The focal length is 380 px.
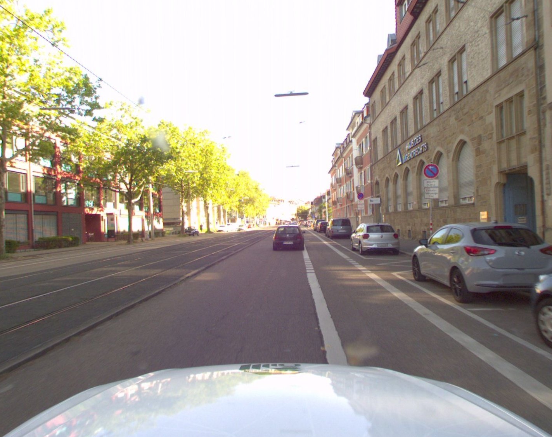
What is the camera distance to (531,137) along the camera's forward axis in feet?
39.5

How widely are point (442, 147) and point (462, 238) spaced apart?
13402 millimetres

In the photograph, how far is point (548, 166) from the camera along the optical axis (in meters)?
11.3

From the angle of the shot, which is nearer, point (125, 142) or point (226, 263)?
point (226, 263)

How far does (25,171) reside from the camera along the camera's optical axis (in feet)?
95.8

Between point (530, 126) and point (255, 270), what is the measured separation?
9.74 meters

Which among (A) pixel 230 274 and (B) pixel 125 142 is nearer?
(A) pixel 230 274

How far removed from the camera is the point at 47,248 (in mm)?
29153

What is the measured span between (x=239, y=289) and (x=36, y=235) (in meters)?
28.6

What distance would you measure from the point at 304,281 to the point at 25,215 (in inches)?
1118

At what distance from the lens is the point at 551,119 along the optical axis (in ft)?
36.3

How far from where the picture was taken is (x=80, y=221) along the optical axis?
120ft

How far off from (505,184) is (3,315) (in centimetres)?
1565

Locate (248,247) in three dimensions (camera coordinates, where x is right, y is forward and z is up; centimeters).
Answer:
(-180, 2325, -178)

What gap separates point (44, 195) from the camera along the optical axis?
121ft

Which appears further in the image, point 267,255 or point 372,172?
point 372,172

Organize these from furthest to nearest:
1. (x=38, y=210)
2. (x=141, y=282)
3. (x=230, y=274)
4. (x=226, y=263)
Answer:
(x=38, y=210)
(x=226, y=263)
(x=230, y=274)
(x=141, y=282)

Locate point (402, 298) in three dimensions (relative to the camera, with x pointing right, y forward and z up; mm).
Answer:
(2461, 7434, -1545)

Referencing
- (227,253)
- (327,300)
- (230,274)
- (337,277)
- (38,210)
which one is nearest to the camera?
(327,300)

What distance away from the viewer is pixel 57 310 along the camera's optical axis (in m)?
6.35

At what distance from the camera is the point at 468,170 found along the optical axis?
55.7 feet

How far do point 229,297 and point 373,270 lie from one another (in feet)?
18.4

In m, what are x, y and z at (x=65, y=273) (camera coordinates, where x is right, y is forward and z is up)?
(-6.88, 12.02, -1.77)
